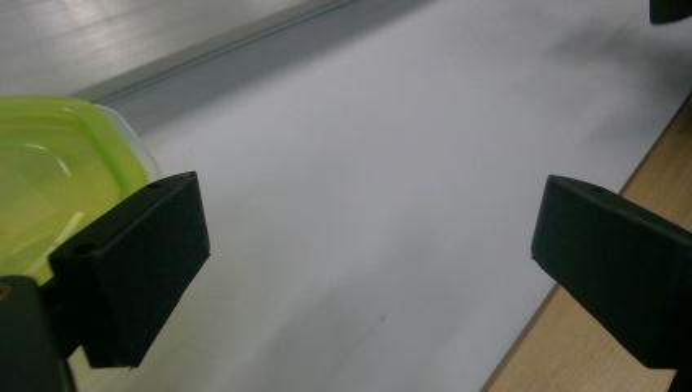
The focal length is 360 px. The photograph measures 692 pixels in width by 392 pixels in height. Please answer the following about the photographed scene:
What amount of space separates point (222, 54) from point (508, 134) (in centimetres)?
20.1

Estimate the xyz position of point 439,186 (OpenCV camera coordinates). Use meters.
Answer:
(0.051, -0.005, 0.192)

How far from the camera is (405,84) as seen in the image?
244 millimetres

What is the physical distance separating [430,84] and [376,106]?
0.155 ft

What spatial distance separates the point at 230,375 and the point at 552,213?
0.400 ft

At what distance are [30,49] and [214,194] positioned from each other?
163mm

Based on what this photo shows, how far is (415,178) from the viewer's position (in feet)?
0.64

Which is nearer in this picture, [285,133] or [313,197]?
[313,197]

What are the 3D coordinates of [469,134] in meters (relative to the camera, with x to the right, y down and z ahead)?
(0.076, -0.038, 0.218)

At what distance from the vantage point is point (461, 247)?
171 millimetres

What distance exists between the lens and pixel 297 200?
181 mm

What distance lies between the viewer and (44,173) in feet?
0.38

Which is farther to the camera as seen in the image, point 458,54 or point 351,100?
point 458,54

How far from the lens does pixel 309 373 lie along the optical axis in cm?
13.4

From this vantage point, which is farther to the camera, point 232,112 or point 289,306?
point 232,112

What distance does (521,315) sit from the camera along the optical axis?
0.15m

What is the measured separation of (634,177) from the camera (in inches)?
8.11
